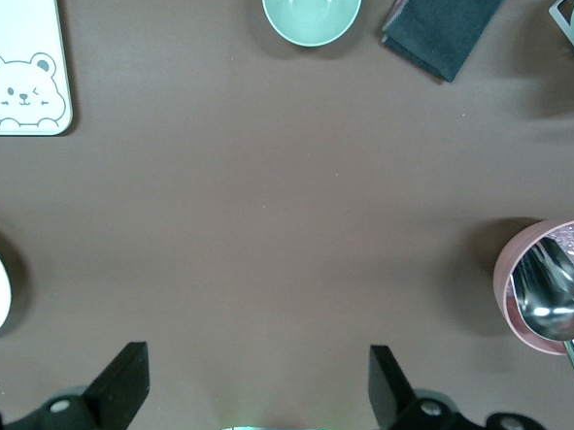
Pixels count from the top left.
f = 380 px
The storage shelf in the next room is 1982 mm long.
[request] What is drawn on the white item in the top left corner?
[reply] A cartoon bear
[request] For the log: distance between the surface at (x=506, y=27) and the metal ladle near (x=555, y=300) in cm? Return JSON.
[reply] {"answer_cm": 38.3}
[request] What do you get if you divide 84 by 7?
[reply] 12
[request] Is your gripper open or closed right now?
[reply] Your gripper is open.
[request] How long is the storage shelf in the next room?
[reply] The storage shelf is 1982 mm long.
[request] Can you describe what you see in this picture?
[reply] Your two dark gripper fingers are over a plain greyish-brown surface, with a white item with a bear drawing, a mint green bowl, a dark folded cloth and a pink container holding a metal spoon around the edges.
